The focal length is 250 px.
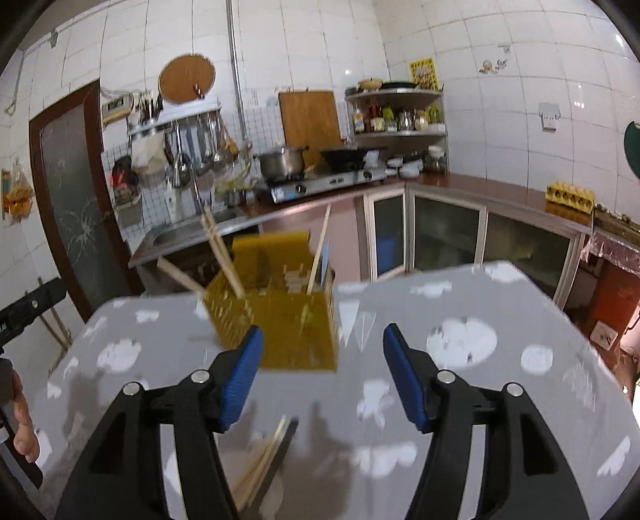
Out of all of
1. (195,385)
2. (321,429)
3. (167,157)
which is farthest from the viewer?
(167,157)

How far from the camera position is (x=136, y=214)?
1226mm

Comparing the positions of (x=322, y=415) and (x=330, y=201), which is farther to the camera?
(x=330, y=201)

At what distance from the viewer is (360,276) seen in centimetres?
156.5

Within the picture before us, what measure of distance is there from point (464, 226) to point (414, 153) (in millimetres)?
941

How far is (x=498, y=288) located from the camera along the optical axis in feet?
1.248

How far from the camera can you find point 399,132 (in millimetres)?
1528

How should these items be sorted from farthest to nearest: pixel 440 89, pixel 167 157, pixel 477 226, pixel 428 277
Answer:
1. pixel 440 89
2. pixel 167 157
3. pixel 477 226
4. pixel 428 277

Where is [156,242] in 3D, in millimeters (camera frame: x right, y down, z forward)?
(-786, -85, 1018)

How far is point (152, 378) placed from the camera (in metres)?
0.297

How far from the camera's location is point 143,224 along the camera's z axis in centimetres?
127.0

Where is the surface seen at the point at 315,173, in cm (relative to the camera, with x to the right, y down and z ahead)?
(-2.5, -49.5, 137.9)

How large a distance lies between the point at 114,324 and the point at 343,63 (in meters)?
2.115

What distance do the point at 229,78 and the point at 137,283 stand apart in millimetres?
1471

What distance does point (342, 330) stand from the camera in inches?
14.53

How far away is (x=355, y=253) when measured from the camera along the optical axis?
4.861 feet

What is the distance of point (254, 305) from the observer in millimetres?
267

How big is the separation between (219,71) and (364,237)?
1.420m

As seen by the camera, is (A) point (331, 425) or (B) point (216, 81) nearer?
(A) point (331, 425)

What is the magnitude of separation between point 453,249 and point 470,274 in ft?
3.186

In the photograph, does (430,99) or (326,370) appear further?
(430,99)

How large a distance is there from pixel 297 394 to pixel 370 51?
2383 mm

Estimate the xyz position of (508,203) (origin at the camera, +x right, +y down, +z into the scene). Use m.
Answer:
(0.834, -0.251, 0.855)
